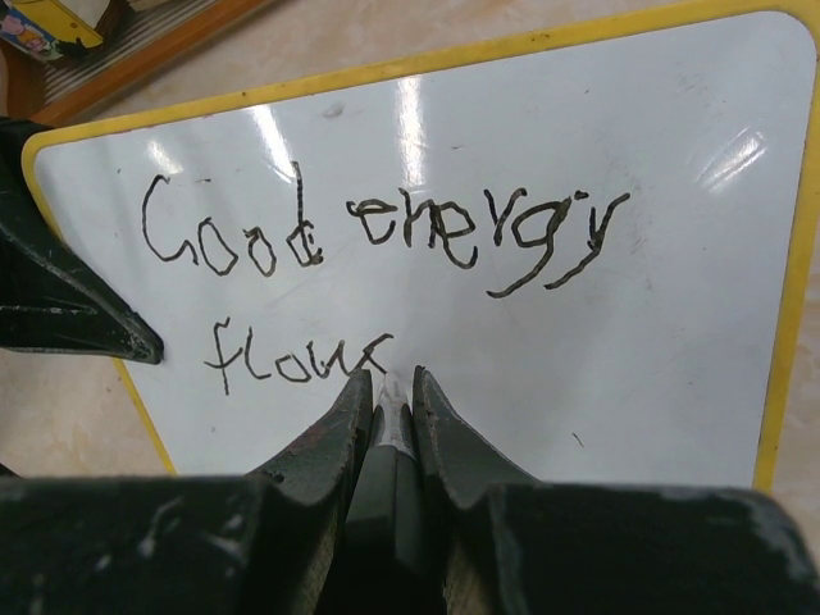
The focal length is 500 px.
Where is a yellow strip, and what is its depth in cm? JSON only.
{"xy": [647, 19], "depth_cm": 13.6}
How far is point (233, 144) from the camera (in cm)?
18.9
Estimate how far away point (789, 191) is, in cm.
14.2
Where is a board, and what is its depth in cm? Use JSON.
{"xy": [545, 218], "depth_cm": 16.7}
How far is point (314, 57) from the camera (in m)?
0.404
